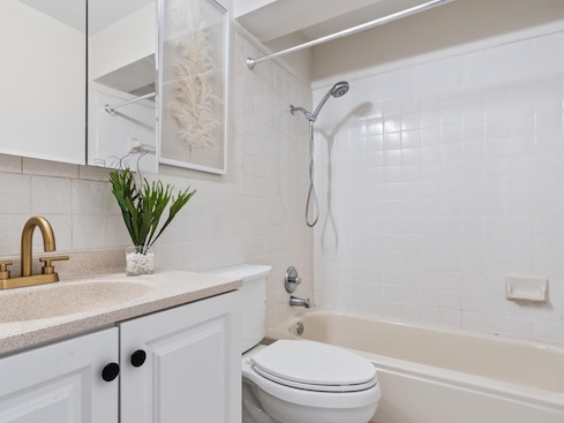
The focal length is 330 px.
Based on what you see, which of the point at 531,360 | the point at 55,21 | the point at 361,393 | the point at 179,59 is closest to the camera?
the point at 55,21

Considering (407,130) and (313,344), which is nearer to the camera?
(313,344)

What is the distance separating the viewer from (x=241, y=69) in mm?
1781

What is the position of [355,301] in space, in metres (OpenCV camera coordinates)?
(0.51, 0.64, 2.35)

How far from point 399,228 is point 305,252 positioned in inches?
25.7

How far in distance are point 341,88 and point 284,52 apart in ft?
1.56

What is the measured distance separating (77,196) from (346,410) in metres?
1.16

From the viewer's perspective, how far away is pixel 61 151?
97 cm

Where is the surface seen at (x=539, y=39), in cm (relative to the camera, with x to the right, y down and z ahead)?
(140, -94, 197)

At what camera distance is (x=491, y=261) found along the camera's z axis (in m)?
2.02

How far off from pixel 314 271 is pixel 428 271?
76 cm

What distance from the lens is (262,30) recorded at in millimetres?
1855

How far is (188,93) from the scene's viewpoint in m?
1.44

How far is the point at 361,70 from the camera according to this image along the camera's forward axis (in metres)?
2.41

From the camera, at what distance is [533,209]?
6.39ft

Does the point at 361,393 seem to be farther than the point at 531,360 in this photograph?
No

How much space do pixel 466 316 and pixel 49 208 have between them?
221 centimetres

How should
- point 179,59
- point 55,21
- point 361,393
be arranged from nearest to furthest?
point 55,21
point 361,393
point 179,59

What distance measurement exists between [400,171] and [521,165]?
63 centimetres

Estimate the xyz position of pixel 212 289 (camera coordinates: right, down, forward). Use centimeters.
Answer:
(-19, 21, 86)

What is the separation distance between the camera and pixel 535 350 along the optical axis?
1.84m

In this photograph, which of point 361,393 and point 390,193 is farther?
point 390,193

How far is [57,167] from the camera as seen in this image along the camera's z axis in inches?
37.7
